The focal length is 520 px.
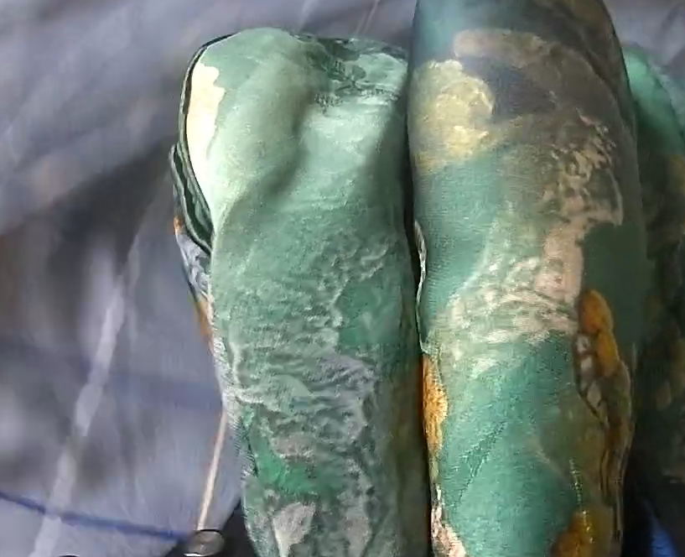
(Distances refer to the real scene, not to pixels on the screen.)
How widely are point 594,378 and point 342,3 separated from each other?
1.055ft

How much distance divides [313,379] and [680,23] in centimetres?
120.3

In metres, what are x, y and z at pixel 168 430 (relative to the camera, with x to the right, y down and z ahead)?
(-0.060, 0.048, 0.160)

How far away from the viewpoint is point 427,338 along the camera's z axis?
0.243 ft

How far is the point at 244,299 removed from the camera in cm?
7.7

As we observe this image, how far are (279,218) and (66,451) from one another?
0.119 metres

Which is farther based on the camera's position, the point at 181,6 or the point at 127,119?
the point at 181,6

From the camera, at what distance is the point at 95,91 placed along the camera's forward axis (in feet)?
0.665

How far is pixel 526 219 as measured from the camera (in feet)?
0.231

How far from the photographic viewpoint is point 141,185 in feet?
0.649

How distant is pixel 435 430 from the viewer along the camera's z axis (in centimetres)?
7.1

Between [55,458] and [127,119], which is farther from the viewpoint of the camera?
[127,119]

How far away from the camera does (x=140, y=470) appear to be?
5.91 inches

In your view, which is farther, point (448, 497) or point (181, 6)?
point (181, 6)

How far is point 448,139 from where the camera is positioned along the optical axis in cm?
7.9

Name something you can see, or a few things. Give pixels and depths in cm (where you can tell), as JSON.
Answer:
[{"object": "large green silky garment", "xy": [510, 287], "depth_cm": 6.8}, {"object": "grey-blue striped cover", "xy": [8, 173]}]

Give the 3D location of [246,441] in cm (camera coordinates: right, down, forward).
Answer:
(-1.5, 2.3, 7.3)

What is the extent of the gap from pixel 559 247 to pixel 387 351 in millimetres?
29
